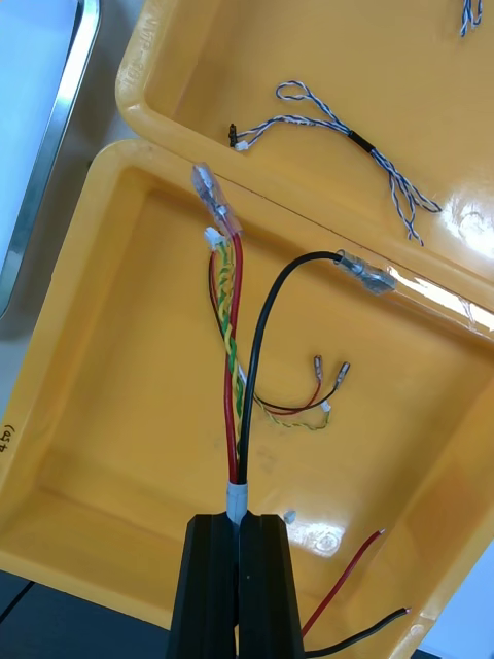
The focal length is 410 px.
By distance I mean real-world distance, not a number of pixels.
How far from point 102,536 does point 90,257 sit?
0.754ft

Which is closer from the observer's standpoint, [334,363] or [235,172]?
[235,172]

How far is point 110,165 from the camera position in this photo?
22.2cm

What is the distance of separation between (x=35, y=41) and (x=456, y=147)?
11.48 inches

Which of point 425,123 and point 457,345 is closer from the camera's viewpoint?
point 425,123

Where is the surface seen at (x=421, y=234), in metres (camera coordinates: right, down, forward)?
(0.133, -0.069, 0.293)

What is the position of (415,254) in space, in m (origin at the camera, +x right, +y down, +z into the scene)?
(0.103, -0.043, 0.235)

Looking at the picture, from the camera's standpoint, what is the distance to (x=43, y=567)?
286 millimetres

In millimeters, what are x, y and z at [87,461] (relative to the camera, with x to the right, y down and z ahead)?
(-125, 110, 336)

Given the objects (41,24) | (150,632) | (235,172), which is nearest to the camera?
(235,172)

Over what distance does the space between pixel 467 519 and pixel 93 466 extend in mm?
291

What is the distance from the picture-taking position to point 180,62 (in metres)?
0.253

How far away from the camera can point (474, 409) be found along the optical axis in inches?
12.76

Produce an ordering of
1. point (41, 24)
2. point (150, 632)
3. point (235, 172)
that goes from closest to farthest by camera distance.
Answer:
point (235, 172), point (41, 24), point (150, 632)

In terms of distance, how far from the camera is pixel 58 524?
0.320 metres

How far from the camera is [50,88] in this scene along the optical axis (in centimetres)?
27.0

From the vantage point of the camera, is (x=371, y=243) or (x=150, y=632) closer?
(x=371, y=243)

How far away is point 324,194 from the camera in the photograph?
28.6 centimetres

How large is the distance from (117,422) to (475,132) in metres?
0.340

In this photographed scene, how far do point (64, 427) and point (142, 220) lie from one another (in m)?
0.178

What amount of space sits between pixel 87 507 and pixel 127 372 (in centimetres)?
12.8

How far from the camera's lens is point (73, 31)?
0.252m

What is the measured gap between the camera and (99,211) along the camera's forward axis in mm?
228
